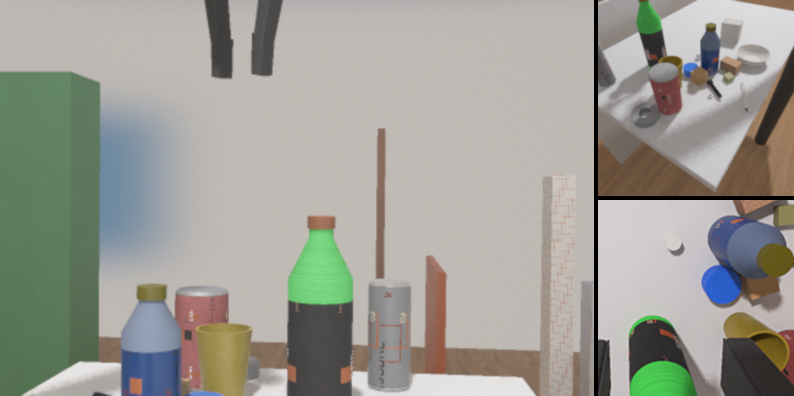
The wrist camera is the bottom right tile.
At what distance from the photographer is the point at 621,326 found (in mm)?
477

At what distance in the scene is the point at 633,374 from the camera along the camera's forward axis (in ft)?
1.188

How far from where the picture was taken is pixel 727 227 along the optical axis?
0.400m

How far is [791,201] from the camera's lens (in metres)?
0.469

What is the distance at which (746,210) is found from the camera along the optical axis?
42.6cm
